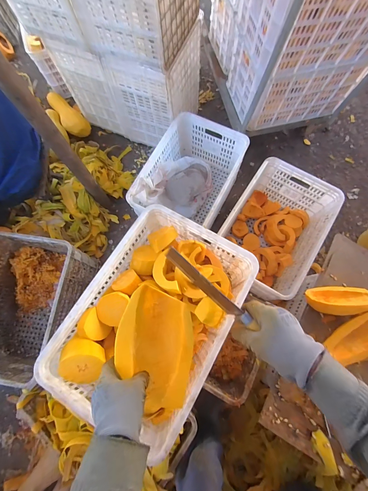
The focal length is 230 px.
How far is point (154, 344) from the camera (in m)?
0.400
